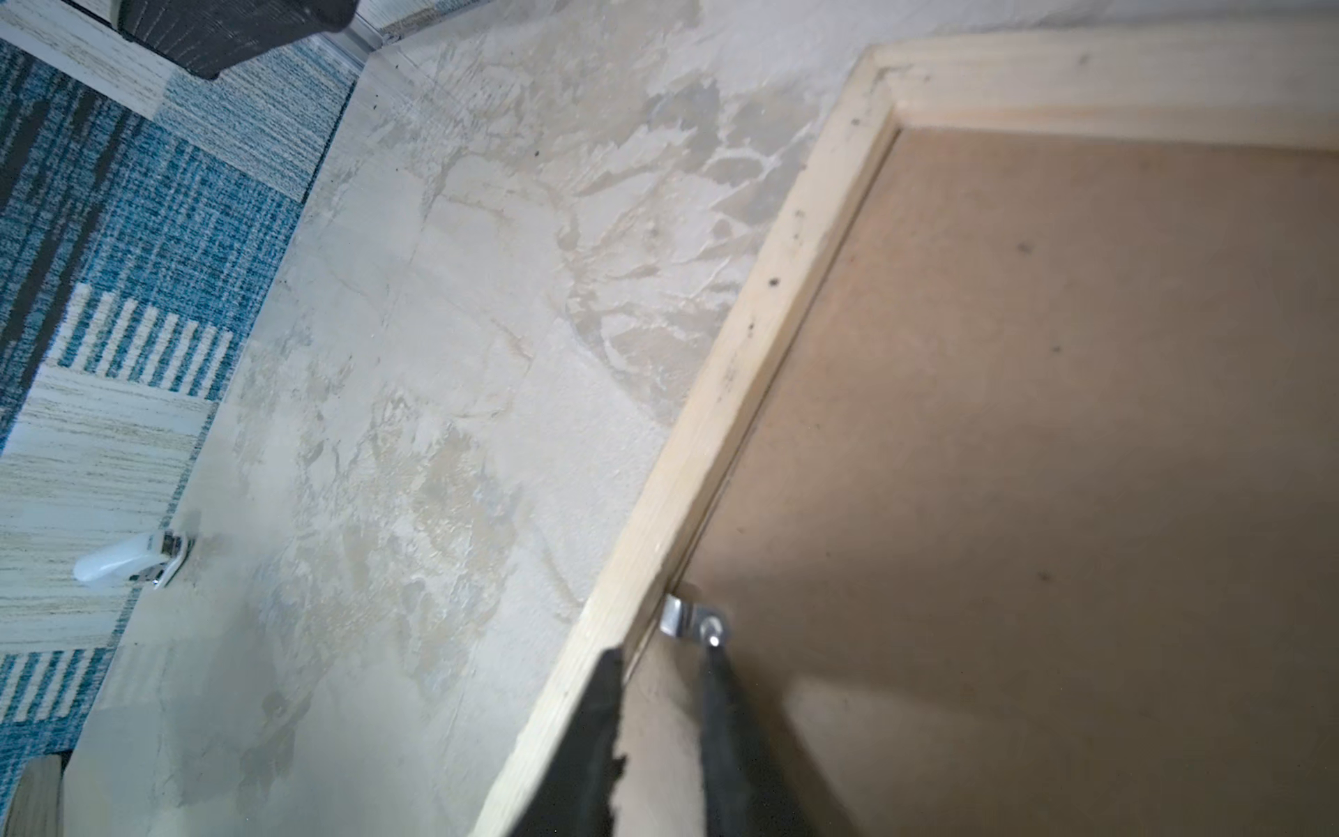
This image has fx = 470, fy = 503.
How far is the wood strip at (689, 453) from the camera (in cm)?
11.6
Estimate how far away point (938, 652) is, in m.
0.08
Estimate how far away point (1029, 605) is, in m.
0.07
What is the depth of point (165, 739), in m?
0.30
